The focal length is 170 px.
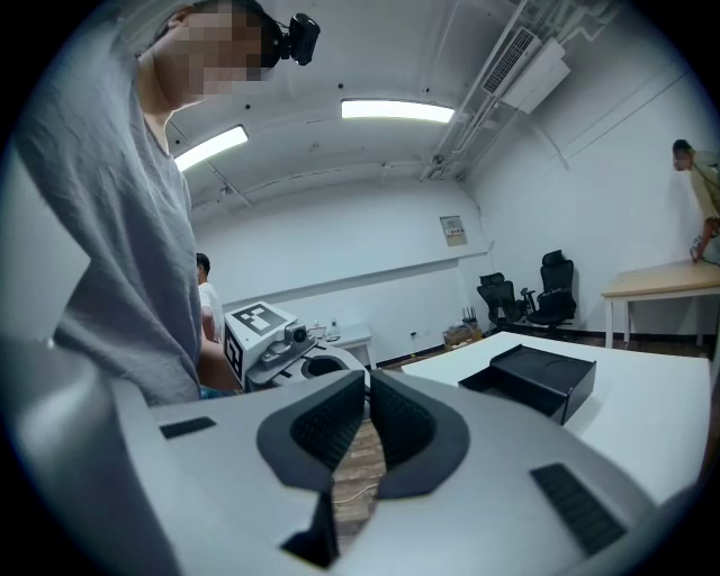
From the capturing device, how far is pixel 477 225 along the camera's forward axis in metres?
2.614

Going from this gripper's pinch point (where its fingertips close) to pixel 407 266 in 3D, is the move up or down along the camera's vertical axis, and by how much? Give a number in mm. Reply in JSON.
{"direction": "up", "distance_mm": 374}

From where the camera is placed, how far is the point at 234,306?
2.300 meters

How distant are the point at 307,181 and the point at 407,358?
3.089 metres

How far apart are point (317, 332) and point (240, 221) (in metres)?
2.229

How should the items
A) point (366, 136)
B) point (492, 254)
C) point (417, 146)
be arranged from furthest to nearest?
point (492, 254), point (417, 146), point (366, 136)

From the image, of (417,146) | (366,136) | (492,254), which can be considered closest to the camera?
(366,136)

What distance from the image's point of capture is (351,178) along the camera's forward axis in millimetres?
2431

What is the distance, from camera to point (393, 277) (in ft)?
8.254

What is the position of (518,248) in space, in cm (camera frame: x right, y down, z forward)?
(228.6, -58.7, 200.3)

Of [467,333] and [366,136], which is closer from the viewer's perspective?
[366,136]

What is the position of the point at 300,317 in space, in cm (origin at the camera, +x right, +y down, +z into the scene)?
(-92.2, 44.3, 239.3)

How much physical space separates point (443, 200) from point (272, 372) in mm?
3274

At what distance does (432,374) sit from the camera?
0.597 meters

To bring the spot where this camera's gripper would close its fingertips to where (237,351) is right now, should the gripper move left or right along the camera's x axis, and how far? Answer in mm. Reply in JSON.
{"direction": "left", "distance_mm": 123}

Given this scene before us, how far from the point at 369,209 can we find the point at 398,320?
1.742m

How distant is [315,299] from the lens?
95.25 inches

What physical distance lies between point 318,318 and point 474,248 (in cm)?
277.4

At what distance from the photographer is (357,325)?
2.316 m

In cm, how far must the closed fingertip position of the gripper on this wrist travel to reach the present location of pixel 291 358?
11.1

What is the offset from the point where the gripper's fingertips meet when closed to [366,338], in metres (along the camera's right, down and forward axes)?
(0.026, 0.410, 1.422)

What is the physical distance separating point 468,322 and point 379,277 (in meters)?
1.556

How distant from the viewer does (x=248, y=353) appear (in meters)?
0.142

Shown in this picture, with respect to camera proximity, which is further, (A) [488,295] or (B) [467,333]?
(B) [467,333]

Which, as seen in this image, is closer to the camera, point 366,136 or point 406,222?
point 366,136

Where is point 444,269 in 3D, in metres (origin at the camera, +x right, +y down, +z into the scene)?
(1.292, -0.289, 2.581)

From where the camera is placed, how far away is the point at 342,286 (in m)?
2.456
